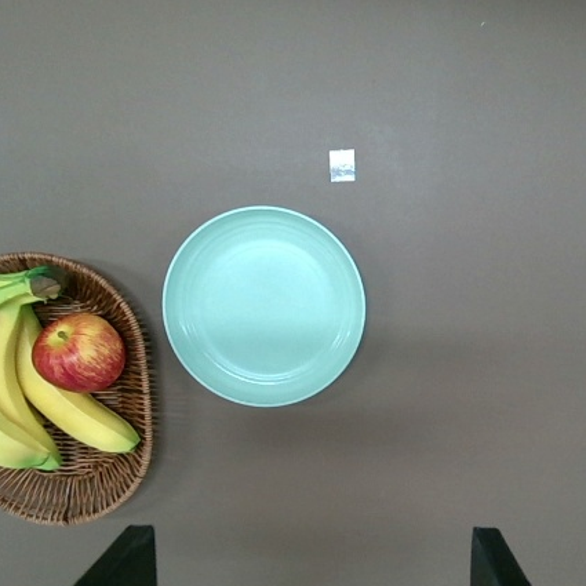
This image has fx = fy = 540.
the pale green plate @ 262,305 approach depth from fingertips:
38.2 centimeters
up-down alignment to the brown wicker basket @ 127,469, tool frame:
down by 10.8 centimeters
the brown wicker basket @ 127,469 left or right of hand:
left
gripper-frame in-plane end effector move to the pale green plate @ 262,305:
left by 7.7 centimeters; up by 6.1 centimeters
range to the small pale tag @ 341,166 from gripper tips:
42.6 centimeters
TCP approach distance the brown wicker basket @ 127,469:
37.7 centimeters
